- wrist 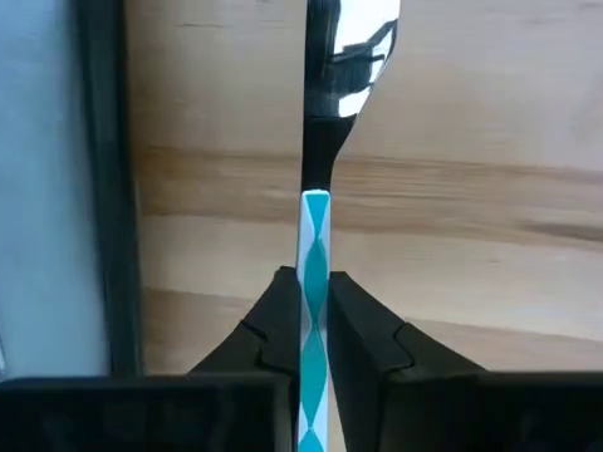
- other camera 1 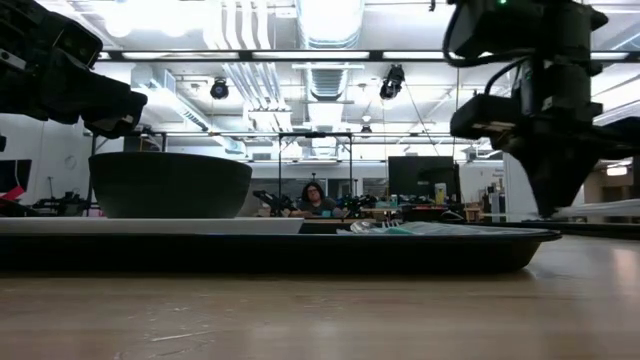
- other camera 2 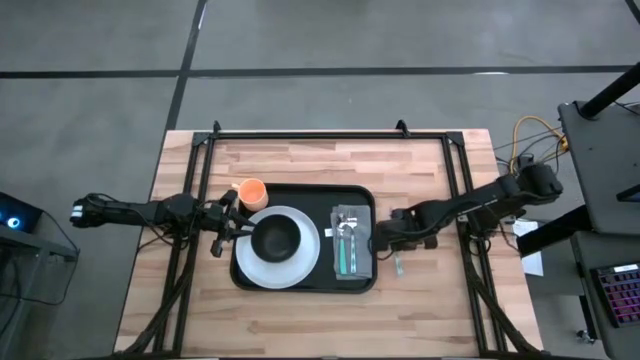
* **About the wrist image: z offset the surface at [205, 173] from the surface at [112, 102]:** 2.0 cm
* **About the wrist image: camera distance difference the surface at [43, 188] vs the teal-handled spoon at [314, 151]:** 3.0 cm
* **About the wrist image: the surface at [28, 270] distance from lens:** 14.5 cm
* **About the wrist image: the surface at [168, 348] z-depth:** 16.7 cm
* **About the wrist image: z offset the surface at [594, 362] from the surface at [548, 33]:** 4.0 cm
